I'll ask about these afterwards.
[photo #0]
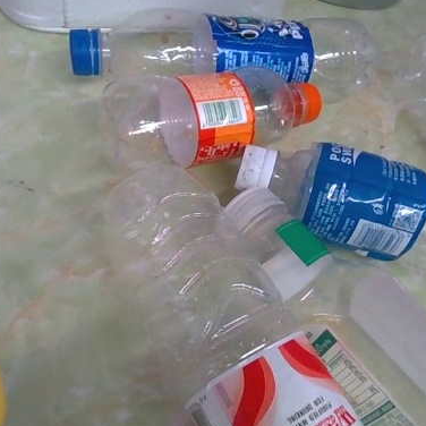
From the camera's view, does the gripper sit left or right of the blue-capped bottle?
left

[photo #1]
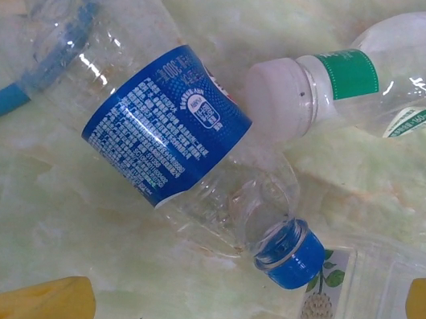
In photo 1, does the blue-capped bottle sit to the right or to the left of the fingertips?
left

